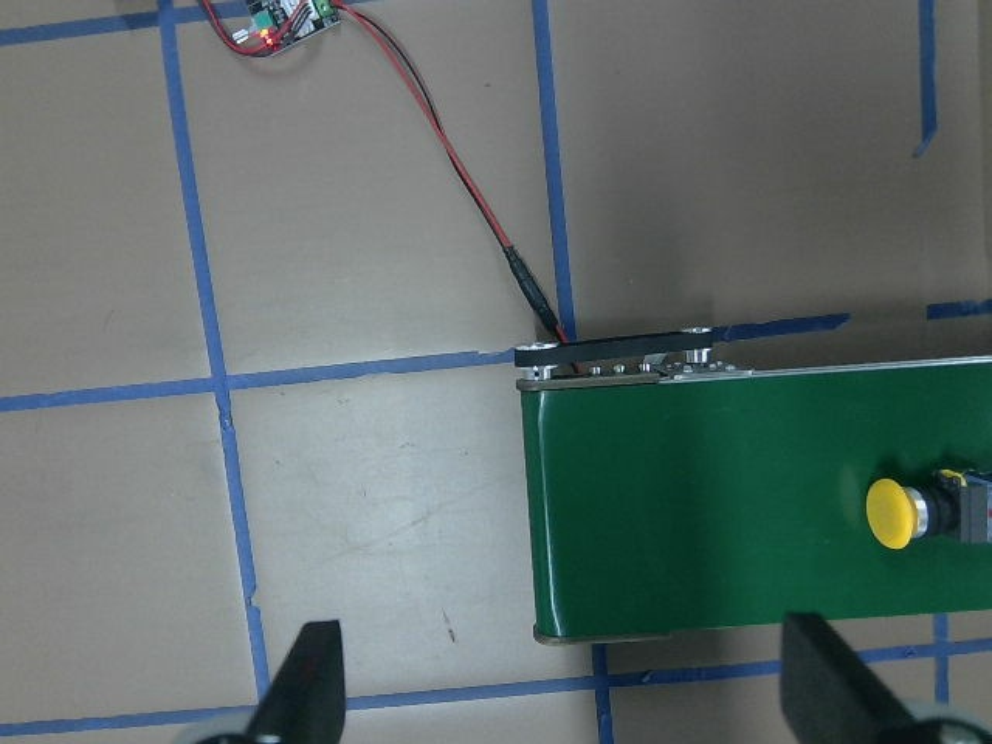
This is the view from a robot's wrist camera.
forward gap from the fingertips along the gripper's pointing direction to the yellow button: 23.9 cm
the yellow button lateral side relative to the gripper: right
